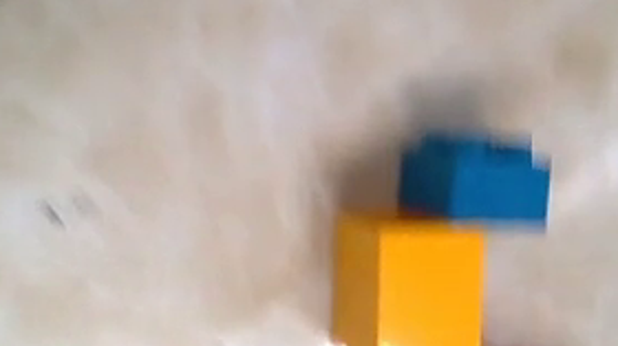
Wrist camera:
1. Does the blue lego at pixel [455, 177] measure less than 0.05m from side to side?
yep
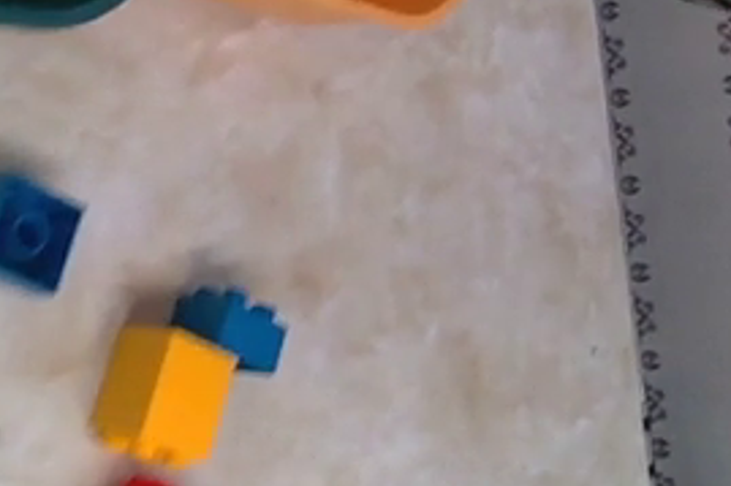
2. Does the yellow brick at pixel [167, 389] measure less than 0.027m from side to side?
nope
